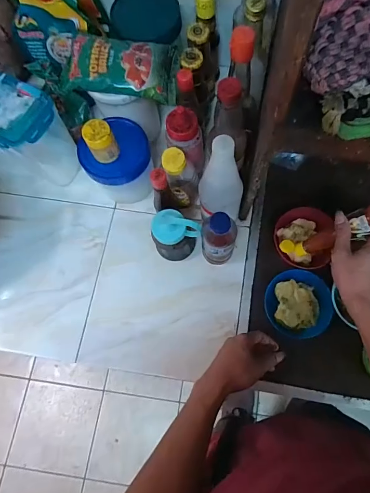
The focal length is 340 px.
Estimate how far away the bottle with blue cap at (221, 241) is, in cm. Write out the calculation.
Opposite edges: (219, 211), (219, 264)
Real span ≈ 9.1 cm
Apparent span = 264 - 211 = 53 px
Distance from the camera = focal length × real span / apparent span = 340 × 9.1 / 53 = 58.4 cm
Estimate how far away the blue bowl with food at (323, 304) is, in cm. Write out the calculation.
Opposite edges: (299, 269), (299, 339)
Real span ≈ 12.7 cm
Apparent span = 339 - 269 = 70 px
Distance from the camera = focal length × real span / apparent span = 340 × 12.7 / 70 = 61.7 cm
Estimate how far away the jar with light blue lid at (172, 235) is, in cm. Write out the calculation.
Opposite edges: (173, 209), (173, 261)
Real span ≈ 9.3 cm
Apparent span = 261 - 209 = 52 px
Distance from the camera = focal length × real span / apparent span = 340 × 9.3 / 52 = 60.8 cm
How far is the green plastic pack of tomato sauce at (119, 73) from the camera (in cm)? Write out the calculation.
Opposite edges: (62, 70), (174, 86)
Real span ≈ 19.0 cm
Apparent span = √((174 - 62)² + (86 - 70)²) = 113 px
Distance from the camera = focal length × real span / apparent span = 340 × 19.0 / 113 = 57.2 cm
